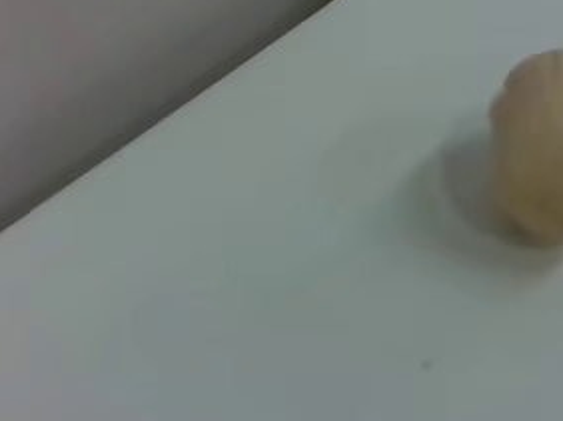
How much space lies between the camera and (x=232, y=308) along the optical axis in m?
0.39

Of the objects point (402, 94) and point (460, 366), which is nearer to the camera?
point (460, 366)

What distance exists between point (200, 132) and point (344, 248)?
0.233 ft

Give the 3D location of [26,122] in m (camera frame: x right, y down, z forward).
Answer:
(-0.089, -0.031, 0.423)

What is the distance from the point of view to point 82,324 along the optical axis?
387 millimetres

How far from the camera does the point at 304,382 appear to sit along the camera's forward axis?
1.238 ft

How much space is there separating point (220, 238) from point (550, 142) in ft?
0.37

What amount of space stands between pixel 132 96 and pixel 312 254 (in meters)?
0.10

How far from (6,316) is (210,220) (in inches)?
2.97

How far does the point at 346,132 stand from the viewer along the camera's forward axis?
443 mm

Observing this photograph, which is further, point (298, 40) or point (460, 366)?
point (298, 40)

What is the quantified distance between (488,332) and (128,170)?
13.6 cm

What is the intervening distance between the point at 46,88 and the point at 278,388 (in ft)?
0.44

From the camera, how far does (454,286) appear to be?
15.86 inches

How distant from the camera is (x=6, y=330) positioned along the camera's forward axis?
0.38m

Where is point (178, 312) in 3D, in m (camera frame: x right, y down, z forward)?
(-0.033, 0.033, 0.391)

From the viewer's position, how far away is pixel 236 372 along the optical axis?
0.38 m

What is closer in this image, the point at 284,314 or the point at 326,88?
the point at 284,314

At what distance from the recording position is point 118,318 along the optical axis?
38.9 cm

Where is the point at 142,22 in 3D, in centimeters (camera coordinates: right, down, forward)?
(-5.0, -6.8, 44.0)

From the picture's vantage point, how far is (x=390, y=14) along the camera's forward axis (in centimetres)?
48.3
